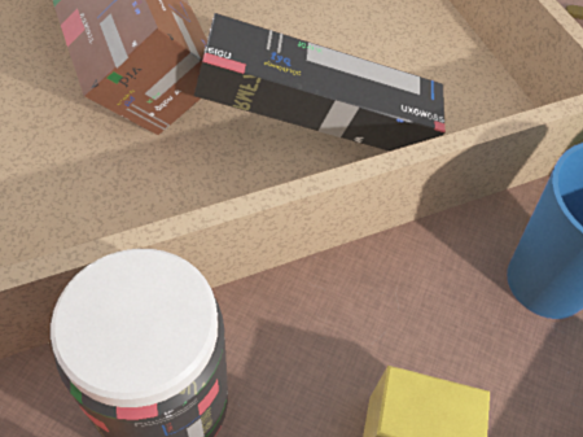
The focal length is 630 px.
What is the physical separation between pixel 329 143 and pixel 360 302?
0.442 feet

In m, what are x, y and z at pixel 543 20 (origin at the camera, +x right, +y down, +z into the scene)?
(0.195, -0.154, 0.486)

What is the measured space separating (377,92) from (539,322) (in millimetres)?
189

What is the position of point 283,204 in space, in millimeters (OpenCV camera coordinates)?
(-5, -8, 365)

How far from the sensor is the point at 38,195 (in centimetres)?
44.2

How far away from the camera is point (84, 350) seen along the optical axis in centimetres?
25.9

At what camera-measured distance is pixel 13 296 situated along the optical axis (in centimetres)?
33.1

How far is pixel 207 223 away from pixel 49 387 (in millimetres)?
138

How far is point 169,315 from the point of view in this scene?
10.63 inches

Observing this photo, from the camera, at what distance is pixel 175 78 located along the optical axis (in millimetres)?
437

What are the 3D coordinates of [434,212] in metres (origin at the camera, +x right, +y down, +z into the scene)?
(0.105, -0.005, 0.459)

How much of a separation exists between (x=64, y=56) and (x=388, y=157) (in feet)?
0.967

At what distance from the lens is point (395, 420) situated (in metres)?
0.317

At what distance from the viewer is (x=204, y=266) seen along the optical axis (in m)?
0.387

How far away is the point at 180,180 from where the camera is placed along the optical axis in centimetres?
45.7

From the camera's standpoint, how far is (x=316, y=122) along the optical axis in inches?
17.40

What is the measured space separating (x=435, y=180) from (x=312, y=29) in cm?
21.3
